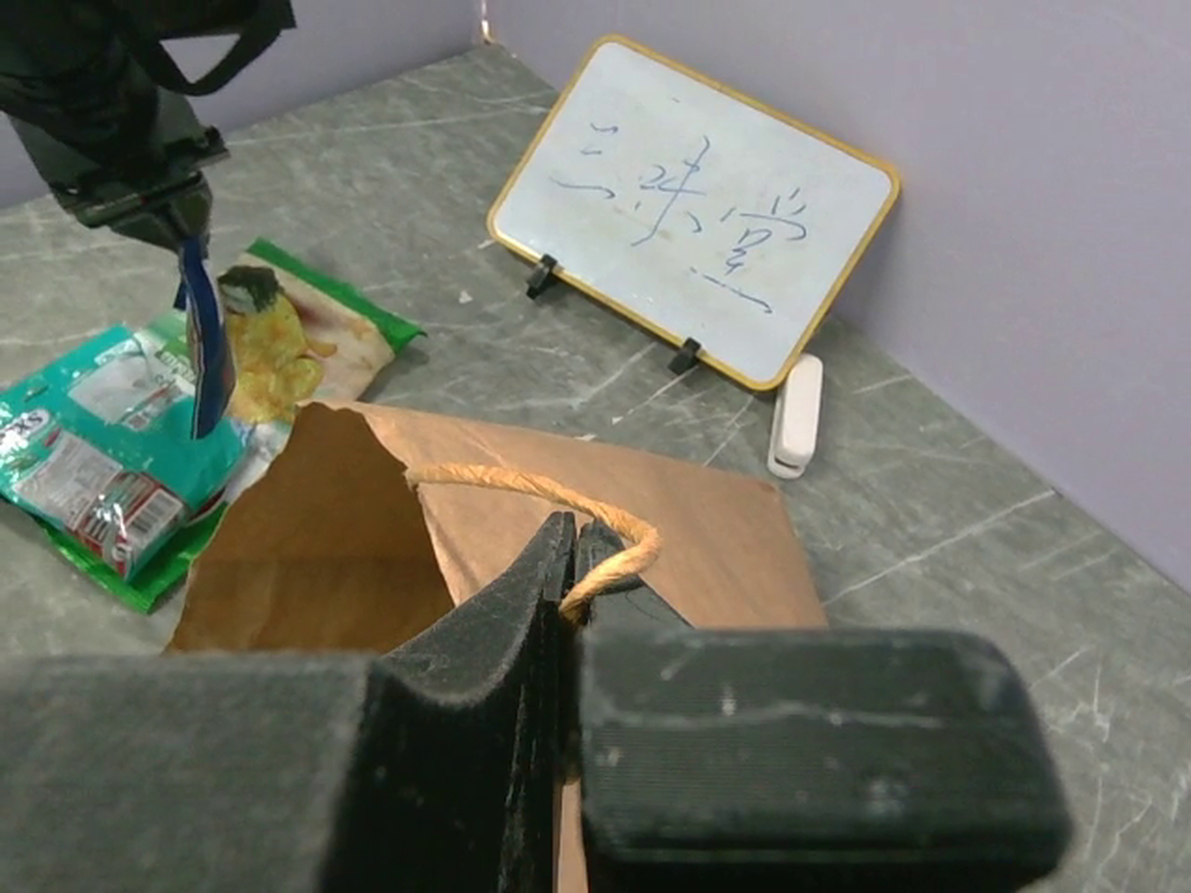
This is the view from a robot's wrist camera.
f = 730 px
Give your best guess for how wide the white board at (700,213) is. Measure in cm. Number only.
20.8
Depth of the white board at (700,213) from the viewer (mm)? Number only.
616
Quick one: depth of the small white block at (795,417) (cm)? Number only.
56.6
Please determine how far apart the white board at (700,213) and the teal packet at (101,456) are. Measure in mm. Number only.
481
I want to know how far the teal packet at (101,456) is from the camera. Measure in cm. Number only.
48.2
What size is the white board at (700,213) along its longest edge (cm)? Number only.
29.7
